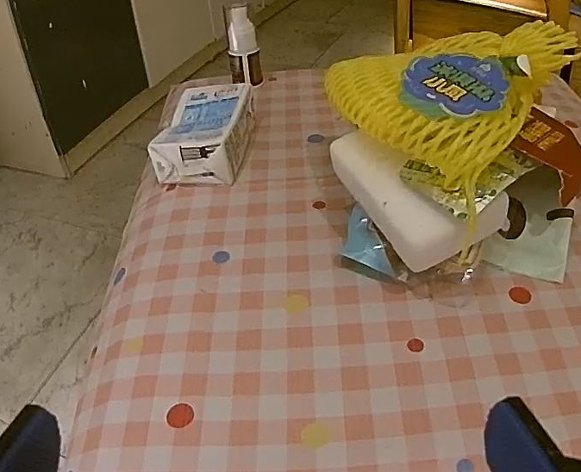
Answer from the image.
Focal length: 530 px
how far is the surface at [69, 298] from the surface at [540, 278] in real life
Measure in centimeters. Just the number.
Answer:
84.7
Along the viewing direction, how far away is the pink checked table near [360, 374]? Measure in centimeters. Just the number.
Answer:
27.8
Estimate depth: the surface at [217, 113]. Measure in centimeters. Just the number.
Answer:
44.3
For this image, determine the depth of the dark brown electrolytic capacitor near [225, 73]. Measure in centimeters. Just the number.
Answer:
No dark brown electrolytic capacitor visible
